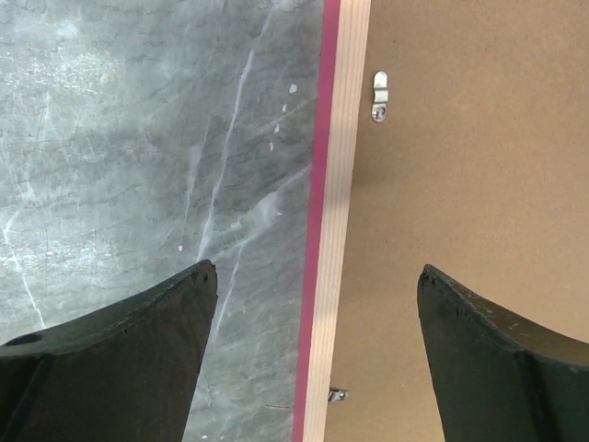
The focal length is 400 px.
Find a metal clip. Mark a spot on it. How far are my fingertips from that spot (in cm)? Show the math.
Where the fingertips would meet: pixel (316, 270), depth: about 14.9 cm
Metal clip: pixel (381, 77), depth: about 19.8 cm
Ahead = object depth - fingertip depth = 19.8 - 14.9 = 4.9 cm
Right of the fingertips: about 3.0 cm
Down from the fingertips: about -9.0 cm
Total distance = sqrt(ahead^2 + right^2 + down^2) = sqrt(4.9^2 + 3.0^2 + (-9.0)^2) = 10.7 cm
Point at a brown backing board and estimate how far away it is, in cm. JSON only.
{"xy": [525, 158], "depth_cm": 24.9}
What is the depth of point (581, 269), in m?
0.308
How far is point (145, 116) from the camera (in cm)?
17.1
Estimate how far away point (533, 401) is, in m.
0.063
